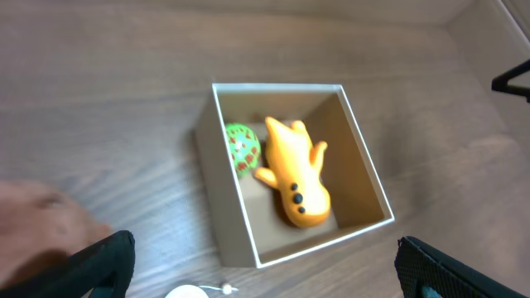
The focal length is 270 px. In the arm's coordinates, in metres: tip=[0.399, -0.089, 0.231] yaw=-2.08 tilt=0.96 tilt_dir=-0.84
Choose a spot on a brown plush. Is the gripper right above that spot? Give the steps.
Brown plush: pixel (48, 228)
Going straight down, the gripper lands at: (171, 261)
Offset right in the picture ≈ -0.097 m
Offset up in the picture ≈ 0.017 m
Picture right, in the arm's axes = (cos(yaw), sin(yaw)) = (cos(-2.08), sin(-2.08)) = (-0.487, -0.873)
Picture up, in the arm's axes = (-sin(yaw), cos(yaw)) = (0.873, -0.487)
Move = offset right * picture right + offset up * picture up = -0.097 * (-0.487, -0.873) + 0.017 * (0.873, -0.487) = (0.062, 0.076) m
Target = tip + move = (0.399, -0.089) + (0.062, 0.076) = (0.461, -0.013) m
Length of the move = sqrt(0.062^2 + 0.076^2) = 0.098 m
Lined up (within 0.02 m)? 0.098 >= 0.02, so no
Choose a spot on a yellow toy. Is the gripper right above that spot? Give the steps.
Yellow toy: pixel (295, 158)
Going straight down, the gripper lands at: (171, 261)
Offset right in the picture ≈ 0.126 m
Offset up in the picture ≈ 0.124 m
Picture right, in the arm's axes = (cos(yaw), sin(yaw)) = (cos(-2.08), sin(-2.08)) = (-0.487, -0.873)
Picture up, in the arm's axes = (-sin(yaw), cos(yaw)) = (0.873, -0.487)
Move = offset right * picture right + offset up * picture up = 0.126 * (-0.487, -0.873) + 0.124 * (0.873, -0.487) = (0.047, -0.170) m
Target = tip + move = (0.399, -0.089) + (0.047, -0.170) = (0.446, -0.259) m
Length of the move = sqrt(0.047^2 + (-0.170)^2) = 0.176 m
Lined up (within 0.02 m)? 0.176 >= 0.02, so no
